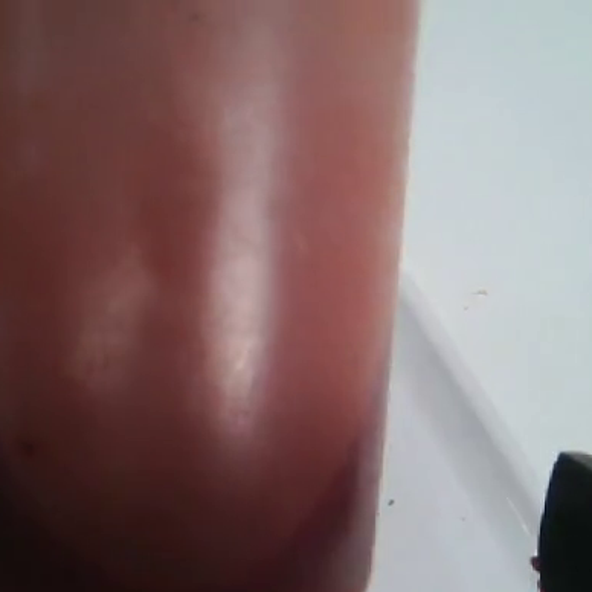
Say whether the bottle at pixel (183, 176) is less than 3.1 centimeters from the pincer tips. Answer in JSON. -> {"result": false}
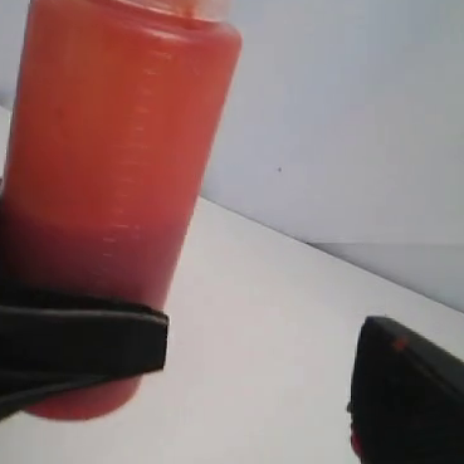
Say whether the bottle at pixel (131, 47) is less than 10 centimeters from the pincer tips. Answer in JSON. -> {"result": true}
